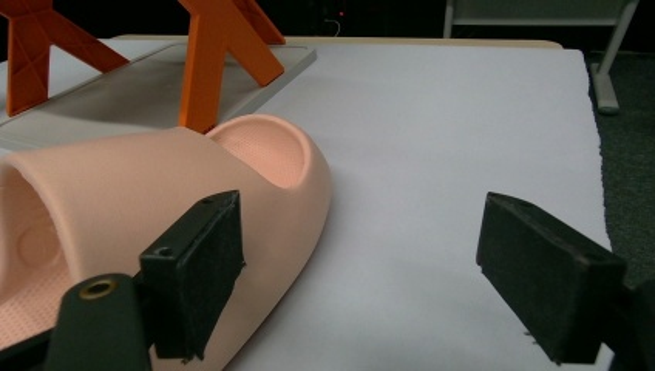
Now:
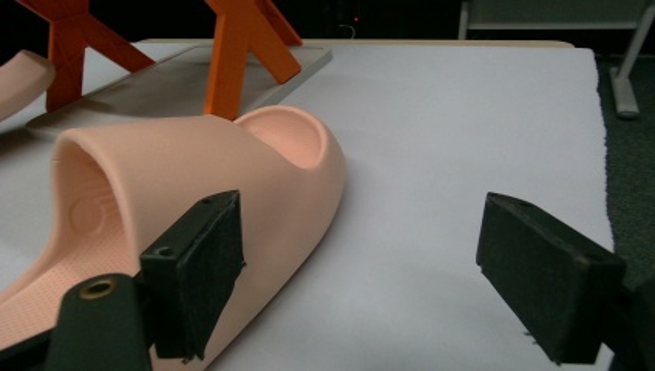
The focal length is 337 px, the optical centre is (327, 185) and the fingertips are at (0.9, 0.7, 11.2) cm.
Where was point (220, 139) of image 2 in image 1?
[190, 156]
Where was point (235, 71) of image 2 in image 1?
[212, 75]
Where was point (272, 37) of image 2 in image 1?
[252, 37]
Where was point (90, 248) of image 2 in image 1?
[44, 282]
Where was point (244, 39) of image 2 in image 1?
[221, 40]
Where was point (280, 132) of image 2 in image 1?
[260, 143]
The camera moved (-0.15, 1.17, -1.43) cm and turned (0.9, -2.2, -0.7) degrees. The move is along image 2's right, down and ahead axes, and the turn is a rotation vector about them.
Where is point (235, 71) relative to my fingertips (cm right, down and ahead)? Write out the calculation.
Match in image 1: (212, 75)
Lens distortion: small, but the point shifts too little to triangulate reliably
Depth: about 26.8 cm
Right of the camera = (x - centre x) * depth / focal length = (235 - 327) * 26.8 / 337 = -7.3 cm
Down from the camera = (y - centre y) * depth / focal length = (71 - 185) * 26.8 / 337 = -9.1 cm
Offset = (right, down, depth) - fingertips = (-7.3, -9.1, 26.8) - (0.9, 0.7, 11.2) = (-8.2, -9.8, 15.6) cm
Between the fingers? no
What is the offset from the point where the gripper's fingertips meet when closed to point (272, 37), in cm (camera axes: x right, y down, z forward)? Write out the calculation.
Match in image 1: (252, 37)
Lens distortion: small
Without the rotation = (252, 37) rotated by (-0.9, 2.2, 0.7) degrees = (268, 44)
Disparity in y = 44 - 37 = 7 px, too small to triangulate
Depth: about 30.1 cm
Right of the camera = (x - centre x) * depth / focal length = (272 - 327) * 30.1 / 337 = -4.9 cm
Down from the camera = (y - centre y) * depth / focal length = (37 - 185) * 30.1 / 337 = -13.2 cm
Offset = (right, down, depth) - fingertips = (-4.9, -13.2, 30.1) - (0.9, 0.7, 11.2) = (-5.8, -13.9, 18.9) cm
Between the fingers? no
